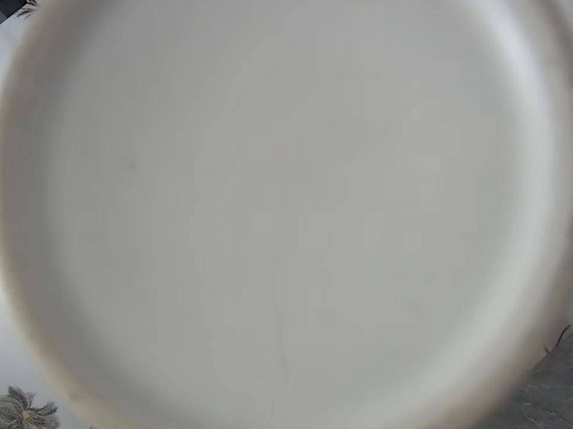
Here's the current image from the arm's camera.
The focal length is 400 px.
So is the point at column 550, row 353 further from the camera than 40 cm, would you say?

yes

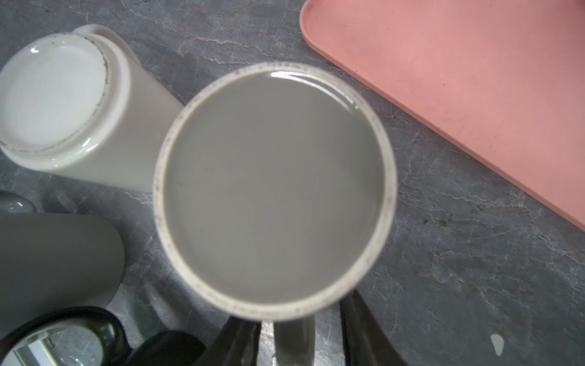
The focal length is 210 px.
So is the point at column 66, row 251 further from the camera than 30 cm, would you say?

no

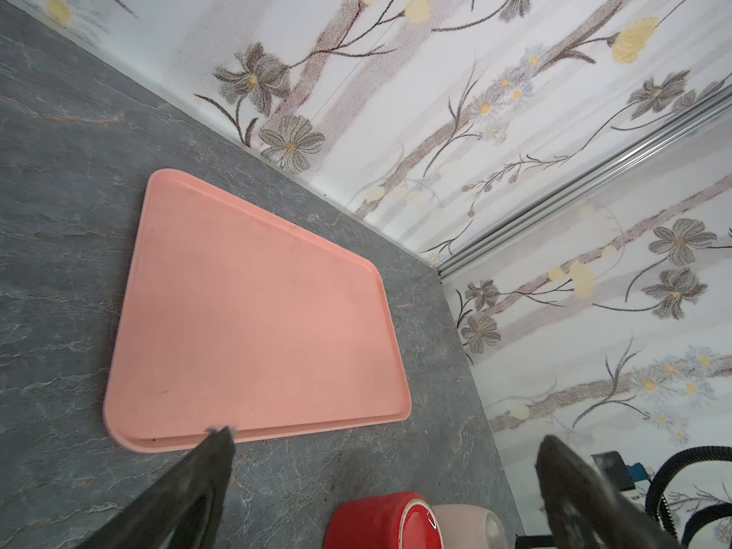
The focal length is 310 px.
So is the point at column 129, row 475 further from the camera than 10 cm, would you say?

yes

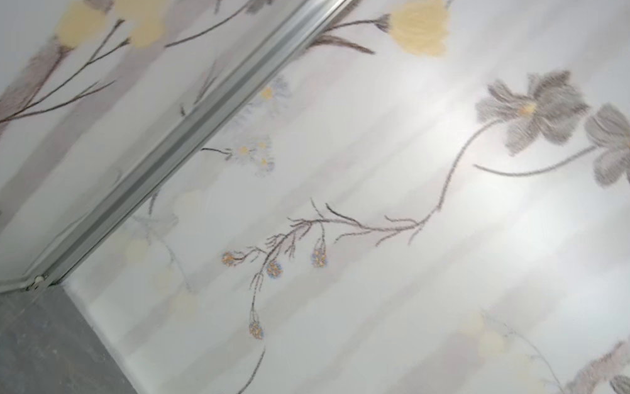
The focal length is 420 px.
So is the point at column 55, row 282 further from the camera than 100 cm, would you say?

no

